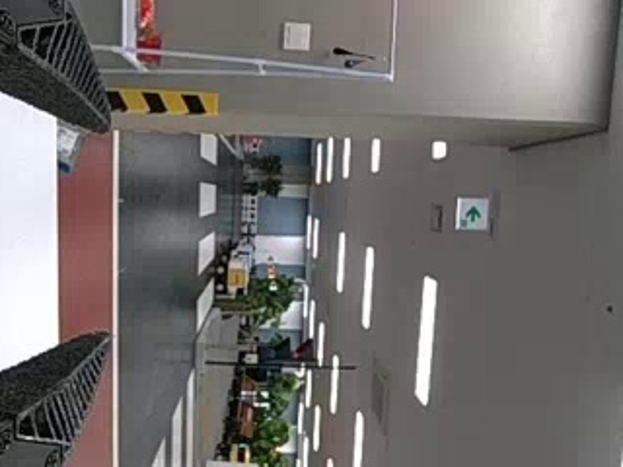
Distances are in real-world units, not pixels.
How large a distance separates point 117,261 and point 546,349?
2.865m

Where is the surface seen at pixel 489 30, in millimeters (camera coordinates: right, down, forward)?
(840, -967, 2063)

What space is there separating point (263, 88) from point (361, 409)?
240.74 inches

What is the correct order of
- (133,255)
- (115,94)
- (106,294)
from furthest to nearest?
(133,255)
(106,294)
(115,94)

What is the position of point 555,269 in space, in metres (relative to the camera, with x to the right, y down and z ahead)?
(1.370, 0.203, 2.493)

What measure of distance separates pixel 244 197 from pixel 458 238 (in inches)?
404.12

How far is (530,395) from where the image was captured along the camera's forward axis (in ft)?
8.789

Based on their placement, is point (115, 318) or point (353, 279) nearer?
point (115, 318)

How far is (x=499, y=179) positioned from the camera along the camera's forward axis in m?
3.104

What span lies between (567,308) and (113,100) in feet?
8.488

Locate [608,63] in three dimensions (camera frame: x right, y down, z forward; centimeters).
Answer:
(141.6, -81.9, 213.3)

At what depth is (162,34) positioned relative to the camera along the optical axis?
1909mm

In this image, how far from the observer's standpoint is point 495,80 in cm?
208.5

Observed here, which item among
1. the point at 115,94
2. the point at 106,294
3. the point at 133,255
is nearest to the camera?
the point at 115,94

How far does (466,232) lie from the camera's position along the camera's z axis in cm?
358.5

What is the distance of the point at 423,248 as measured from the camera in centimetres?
451.5

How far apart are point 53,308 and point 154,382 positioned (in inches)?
161.22

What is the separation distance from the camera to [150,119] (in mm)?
2232

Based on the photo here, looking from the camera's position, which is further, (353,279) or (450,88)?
(353,279)

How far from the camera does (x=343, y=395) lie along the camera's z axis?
819.3 centimetres

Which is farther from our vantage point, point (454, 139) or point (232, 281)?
point (232, 281)

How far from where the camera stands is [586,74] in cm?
212.7

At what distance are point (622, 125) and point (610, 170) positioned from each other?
209 millimetres
